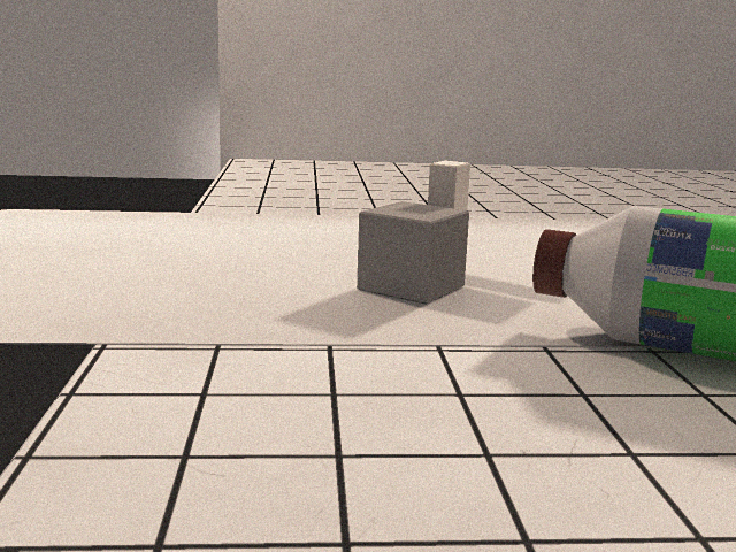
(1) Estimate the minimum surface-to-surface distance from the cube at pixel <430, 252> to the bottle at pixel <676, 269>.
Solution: ~5.3 centimeters
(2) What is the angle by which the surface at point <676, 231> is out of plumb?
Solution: ~55°
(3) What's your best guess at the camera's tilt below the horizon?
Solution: ~15°
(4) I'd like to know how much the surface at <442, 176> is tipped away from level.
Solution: ~90°
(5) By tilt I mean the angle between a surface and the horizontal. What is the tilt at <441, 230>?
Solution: ~90°
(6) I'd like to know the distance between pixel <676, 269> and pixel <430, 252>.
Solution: ~12.0 centimeters
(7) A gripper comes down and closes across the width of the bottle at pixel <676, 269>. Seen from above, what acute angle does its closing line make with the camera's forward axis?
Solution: ~27°
